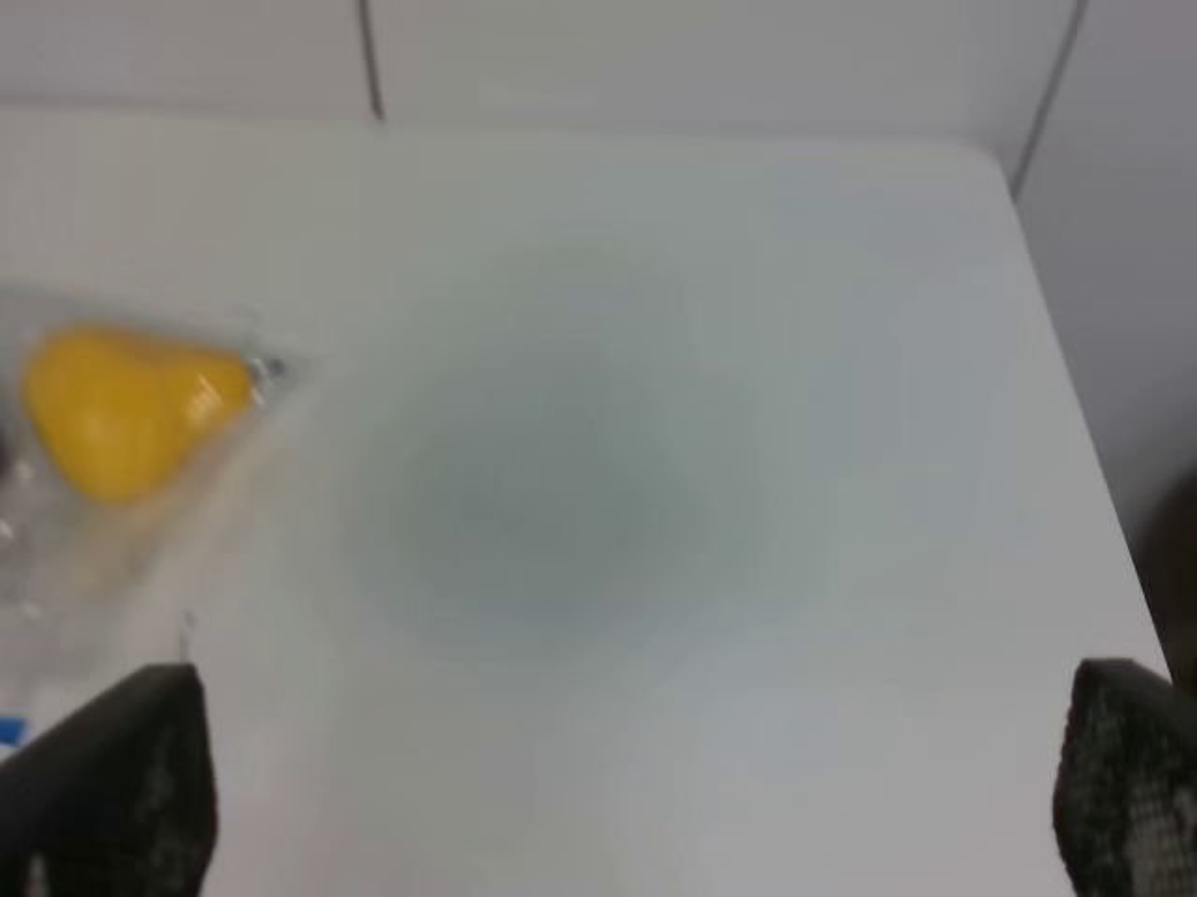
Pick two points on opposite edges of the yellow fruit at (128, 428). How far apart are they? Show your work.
Real span: about 7.5 cm
Edges: (115, 500), (147, 337)
Span in the image = sqrt((147 - 115)^2 + (500 - 337)^2) = 166 px
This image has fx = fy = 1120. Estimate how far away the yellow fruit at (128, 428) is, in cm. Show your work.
Distance = focal length * real span / span in the image = 1120 * 7.5 / 166 = 50.6 cm
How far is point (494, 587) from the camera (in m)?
0.496
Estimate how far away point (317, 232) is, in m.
0.640
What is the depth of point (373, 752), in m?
0.449
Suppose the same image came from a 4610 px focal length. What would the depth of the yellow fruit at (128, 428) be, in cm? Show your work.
Distance = focal length * real span / span in the image = 4610 * 7.5 / 166 = 208.3 cm
